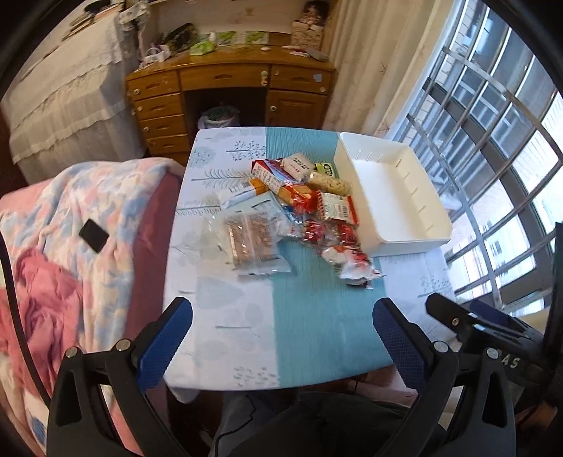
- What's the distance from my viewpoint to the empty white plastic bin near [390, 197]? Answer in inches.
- About 20.7 inches.
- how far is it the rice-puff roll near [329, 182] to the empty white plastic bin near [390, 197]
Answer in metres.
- About 0.210 metres.
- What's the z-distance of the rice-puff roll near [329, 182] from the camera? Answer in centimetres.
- About 44.5 centimetres.
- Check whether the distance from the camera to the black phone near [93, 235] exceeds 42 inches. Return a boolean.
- False
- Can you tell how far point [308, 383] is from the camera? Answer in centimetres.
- About 31.0 centimetres.
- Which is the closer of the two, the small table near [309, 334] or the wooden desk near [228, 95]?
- The small table.
